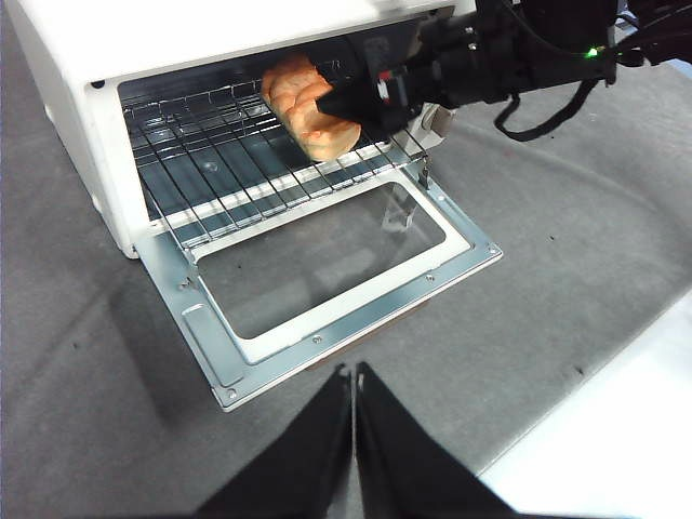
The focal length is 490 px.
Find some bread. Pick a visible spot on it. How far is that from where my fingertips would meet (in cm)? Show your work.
Where the fingertips would meet: pixel (358, 377), depth ≈ 12.3 cm
Bread: pixel (292, 85), depth ≈ 43.3 cm
Ahead = object depth − fingertip depth = 43.3 − 12.3 = 31.0 cm
Right of the fingertips ≈ -5.5 cm
Down from the fingertips ≈ -18.3 cm
Straight-line distance = √(ahead² + right² + down²) = √(31.0² + (-5.5)² + (-18.3)²) = 36.4 cm
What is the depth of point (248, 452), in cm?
36.5
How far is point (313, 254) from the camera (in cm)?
48.1
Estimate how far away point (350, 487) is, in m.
0.359
